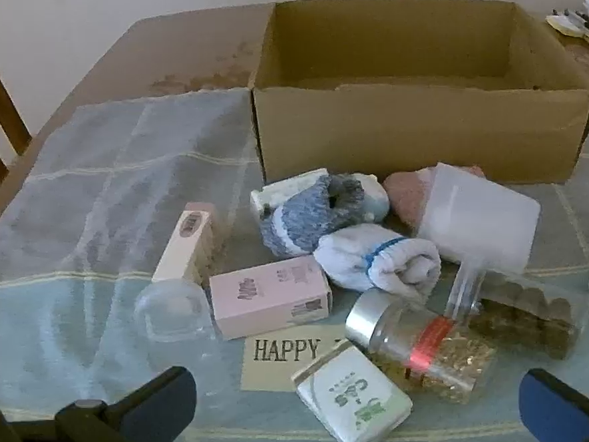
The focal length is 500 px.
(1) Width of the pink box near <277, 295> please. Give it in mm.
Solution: 45 mm
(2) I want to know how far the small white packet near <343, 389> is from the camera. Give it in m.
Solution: 0.29 m
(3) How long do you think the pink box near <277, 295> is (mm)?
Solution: 79 mm
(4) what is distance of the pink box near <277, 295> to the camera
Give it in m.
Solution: 0.33 m
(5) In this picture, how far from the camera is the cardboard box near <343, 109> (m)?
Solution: 0.37 m
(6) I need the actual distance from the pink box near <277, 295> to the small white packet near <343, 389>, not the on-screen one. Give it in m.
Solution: 0.08 m
